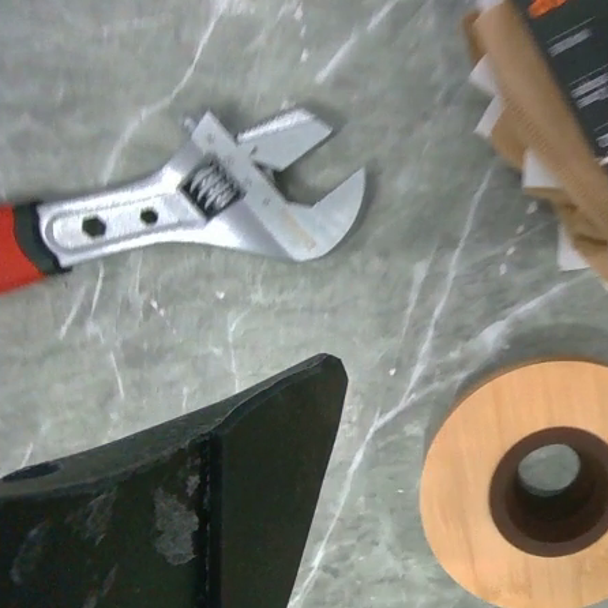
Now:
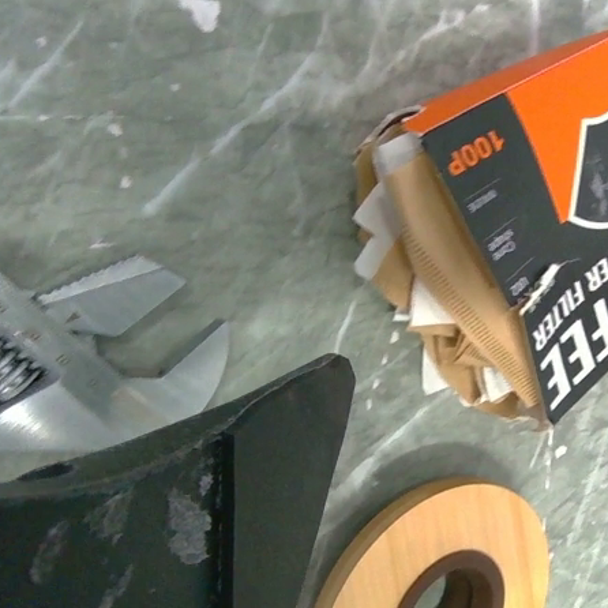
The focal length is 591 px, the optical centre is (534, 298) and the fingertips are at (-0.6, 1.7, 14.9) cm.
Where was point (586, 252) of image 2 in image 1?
out of view
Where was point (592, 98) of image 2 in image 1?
out of view
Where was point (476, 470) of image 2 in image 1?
out of view
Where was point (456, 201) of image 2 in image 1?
[537, 43]
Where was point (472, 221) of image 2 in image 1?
[555, 64]
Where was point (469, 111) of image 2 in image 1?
out of view
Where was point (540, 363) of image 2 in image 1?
out of view
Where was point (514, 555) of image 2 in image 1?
out of view
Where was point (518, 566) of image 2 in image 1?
out of view
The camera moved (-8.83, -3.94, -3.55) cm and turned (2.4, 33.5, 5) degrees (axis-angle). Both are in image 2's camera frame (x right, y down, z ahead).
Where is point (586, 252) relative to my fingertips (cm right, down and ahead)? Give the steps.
In image 1: out of view, so can't triangulate
Depth by eye ~ 24.8 cm
Right of the camera = (x - centre x) * depth / focal length = (586 - 534) * 24.8 / 591 = 2.2 cm
Down from the camera = (y - centre y) * depth / focal length = (252 - 298) * 24.8 / 591 = -1.9 cm
From the fingertips = (right, down, depth) - fingertips = (2.2, -1.9, 24.8) - (-0.6, 1.7, 14.9) = (2.8, -3.6, 9.9) cm
Between the fingers? no
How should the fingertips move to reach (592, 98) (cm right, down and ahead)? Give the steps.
In image 1: out of view, so can't triangulate
Depth by eye ~ 23.9 cm
Right of the camera = (x - centre x) * depth / focal length = (592 - 534) * 23.9 / 591 = 2.3 cm
Down from the camera = (y - centre y) * depth / focal length = (98 - 298) * 23.9 / 591 = -8.1 cm
From the fingertips = (right, down, depth) - fingertips = (2.3, -8.1, 23.9) - (-0.6, 1.7, 14.9) = (2.9, -9.8, 9.0) cm
Between the fingers? no
